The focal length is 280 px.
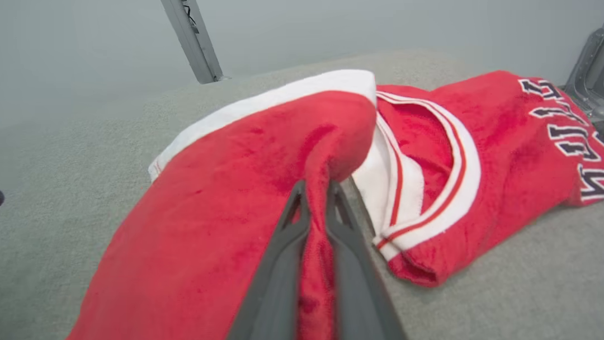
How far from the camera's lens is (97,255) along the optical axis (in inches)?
6.94

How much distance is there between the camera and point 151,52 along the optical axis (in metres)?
0.628

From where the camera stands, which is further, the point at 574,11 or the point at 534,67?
the point at 534,67

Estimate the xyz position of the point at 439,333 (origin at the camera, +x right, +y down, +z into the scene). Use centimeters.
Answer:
(6.6, 7.9, 12.6)

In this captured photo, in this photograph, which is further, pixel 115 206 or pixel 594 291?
pixel 115 206

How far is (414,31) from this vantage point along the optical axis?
638mm

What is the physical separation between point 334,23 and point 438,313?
634 mm

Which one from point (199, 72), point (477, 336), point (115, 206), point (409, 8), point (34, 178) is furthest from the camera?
point (199, 72)

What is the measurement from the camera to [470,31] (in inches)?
25.04

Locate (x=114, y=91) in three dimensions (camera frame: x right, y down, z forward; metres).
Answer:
(-0.450, -0.189, 0.677)

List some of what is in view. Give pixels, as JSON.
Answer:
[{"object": "garment", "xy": [231, 209]}]

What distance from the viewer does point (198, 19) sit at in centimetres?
59.6

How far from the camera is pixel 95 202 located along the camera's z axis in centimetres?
20.8

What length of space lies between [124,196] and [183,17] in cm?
52.7

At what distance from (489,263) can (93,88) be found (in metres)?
0.830

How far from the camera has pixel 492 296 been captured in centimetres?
13.3

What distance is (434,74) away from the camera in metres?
0.287

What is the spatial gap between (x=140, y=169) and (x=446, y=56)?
0.346 m
